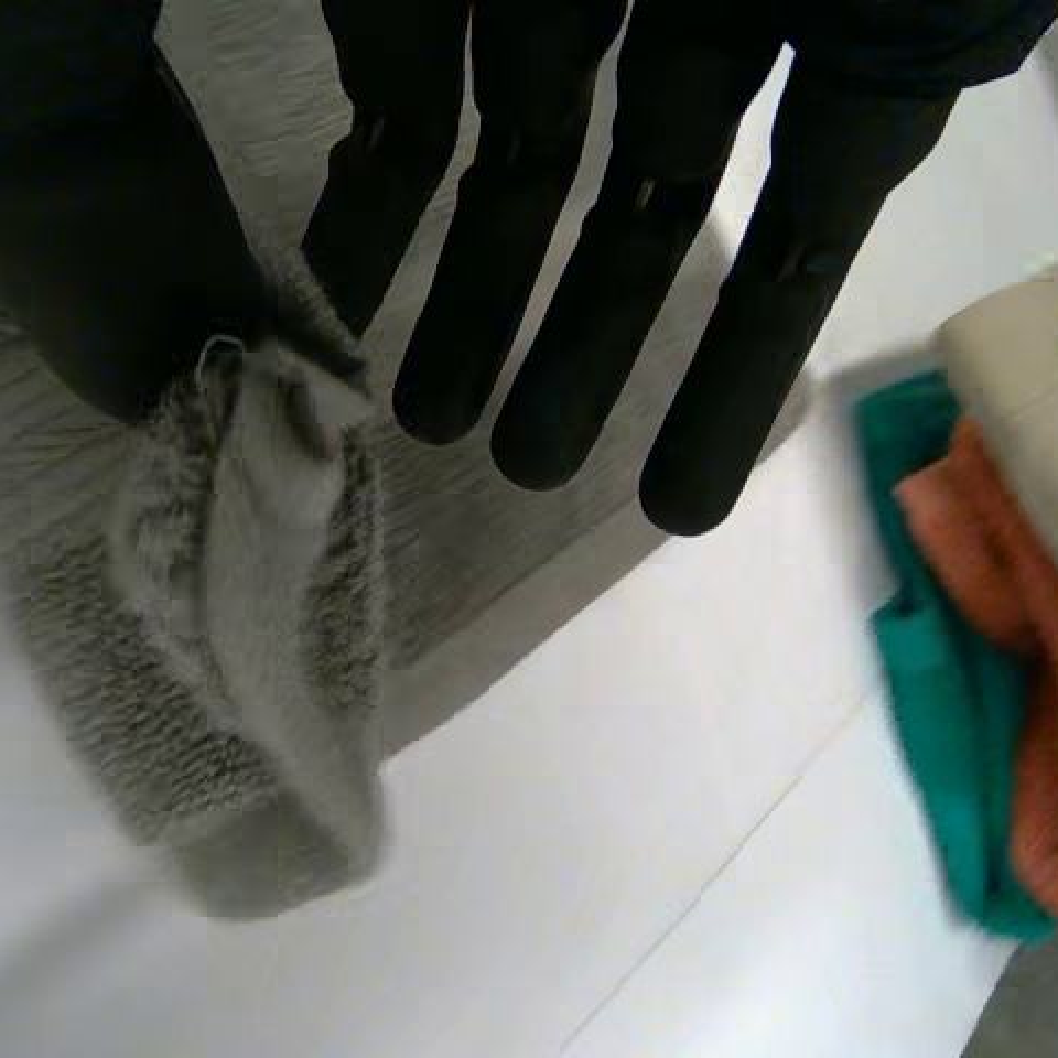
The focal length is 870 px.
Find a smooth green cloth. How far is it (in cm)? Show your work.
Position in the image: (955, 684)
Edges: (884, 389), (1018, 937)
Apparent span = √((1018 - 884)² + (937 - 389)²) = 564 px
Real span ≈ 19.8 cm
Depth = focal length · real span / apparent span = 870 · 19.8 / 564 = 30.5 cm
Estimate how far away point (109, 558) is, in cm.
17.4
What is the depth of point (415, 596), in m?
0.212
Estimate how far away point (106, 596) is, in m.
0.173
